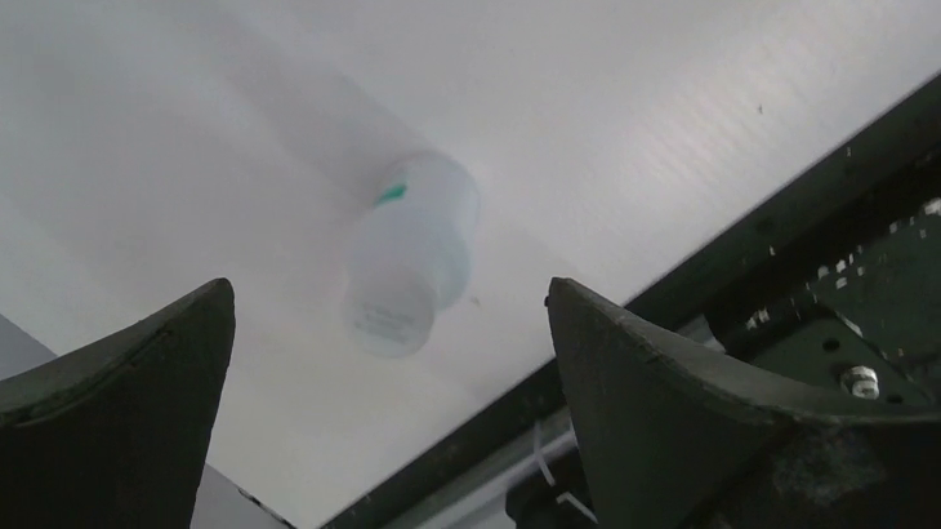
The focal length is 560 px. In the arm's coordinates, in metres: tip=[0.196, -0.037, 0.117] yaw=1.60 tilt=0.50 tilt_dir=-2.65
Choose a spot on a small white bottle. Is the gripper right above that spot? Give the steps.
Small white bottle: pixel (411, 252)
Spot straight below the gripper: (424, 215)
Error right in the picture ≈ 0.000 m
Error up in the picture ≈ -0.005 m
Picture right, in the arm's axes = (cos(yaw), sin(yaw)) = (cos(1.60), sin(1.60)) = (-0.029, 1.000)
Picture up, in the arm's axes = (-sin(yaw), cos(yaw)) = (-1.000, -0.029)
Move = error right × picture right + error up × picture up = 0.000 × (-0.029, 1.000) + (-0.005) × (-1.000, -0.029) = (0.005, 0.000) m
Target = tip + move = (0.196, -0.037) + (0.005, 0.000) = (0.201, -0.037) m
Distance to move = √(0.005² + 0.000²) = 0.005 m
Lined up (within 0.02 m)? 0.005 < 0.02, so yes
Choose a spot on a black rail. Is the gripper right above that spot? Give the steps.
Black rail: pixel (828, 232)
Spot straight below the gripper: (424, 215)
Error right in the picture ≈ 0.160 m
Error up in the picture ≈ -0.023 m
Picture right, in the arm's axes = (cos(yaw), sin(yaw)) = (cos(1.60), sin(1.60)) = (-0.029, 1.000)
Picture up, in the arm's axes = (-sin(yaw), cos(yaw)) = (-1.000, -0.029)
Move = error right × picture right + error up × picture up = 0.160 × (-0.029, 1.000) + (-0.023) × (-1.000, -0.029) = (0.018, 0.161) m
Target = tip + move = (0.196, -0.037) + (0.018, 0.161) = (0.214, 0.124) m
Distance to move = √(0.018² + 0.161²) = 0.162 m
Lined up (within 0.02 m)? 0.162 ≥ 0.02, so no
